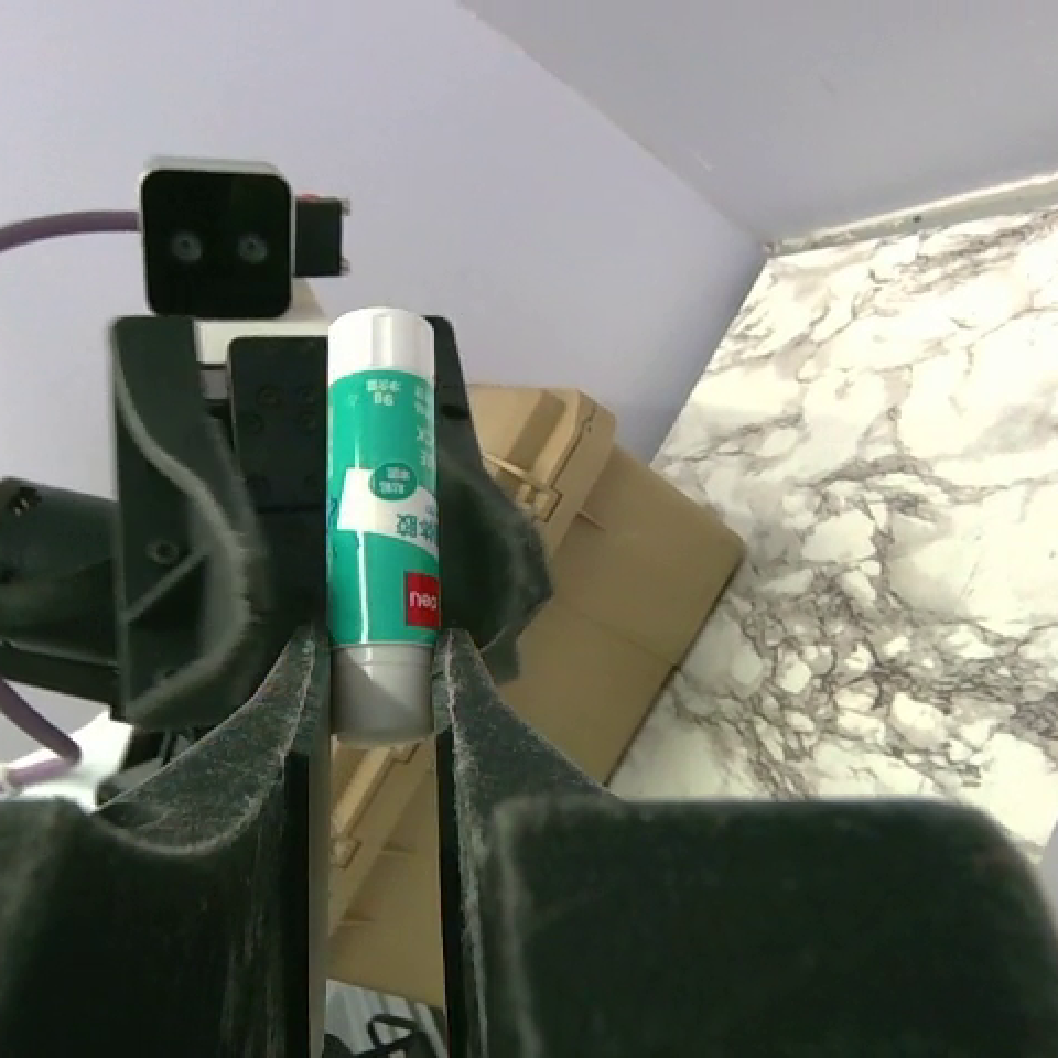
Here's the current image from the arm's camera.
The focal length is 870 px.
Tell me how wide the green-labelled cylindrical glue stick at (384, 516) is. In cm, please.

1.8 cm

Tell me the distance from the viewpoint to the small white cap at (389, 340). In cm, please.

15.0 cm

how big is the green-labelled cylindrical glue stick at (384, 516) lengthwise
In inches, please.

2.9 in

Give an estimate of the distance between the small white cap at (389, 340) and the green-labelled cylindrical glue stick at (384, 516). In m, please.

0.032 m

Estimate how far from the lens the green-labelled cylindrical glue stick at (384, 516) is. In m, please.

0.140 m

